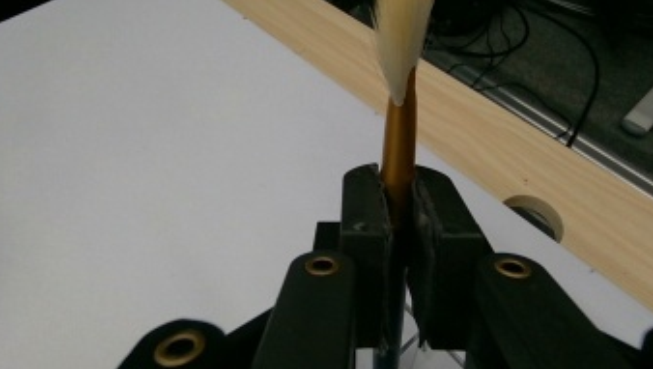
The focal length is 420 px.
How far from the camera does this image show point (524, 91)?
1.228 metres

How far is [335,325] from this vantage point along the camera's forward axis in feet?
0.190

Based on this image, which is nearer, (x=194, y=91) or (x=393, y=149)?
(x=393, y=149)

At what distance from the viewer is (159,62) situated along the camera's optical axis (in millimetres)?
426

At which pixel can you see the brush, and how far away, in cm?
(400, 101), 8.5 cm

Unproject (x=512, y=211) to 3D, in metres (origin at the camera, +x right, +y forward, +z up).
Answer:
(0.134, 0.294, -0.019)

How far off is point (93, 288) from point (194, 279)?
70 mm

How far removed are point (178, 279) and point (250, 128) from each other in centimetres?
13.7

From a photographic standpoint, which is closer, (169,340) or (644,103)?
(169,340)

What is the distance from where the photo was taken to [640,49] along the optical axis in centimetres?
126.3

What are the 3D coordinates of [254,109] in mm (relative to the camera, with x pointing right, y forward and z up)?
(-64, 376, 67)

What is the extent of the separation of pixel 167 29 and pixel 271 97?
0.168 meters

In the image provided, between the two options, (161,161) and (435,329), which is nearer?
(435,329)

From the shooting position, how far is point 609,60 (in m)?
1.253

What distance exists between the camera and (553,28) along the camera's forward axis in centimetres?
136.2

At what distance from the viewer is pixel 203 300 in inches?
11.18

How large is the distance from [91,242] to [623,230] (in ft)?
1.284

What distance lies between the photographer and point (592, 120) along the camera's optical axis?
1140 mm
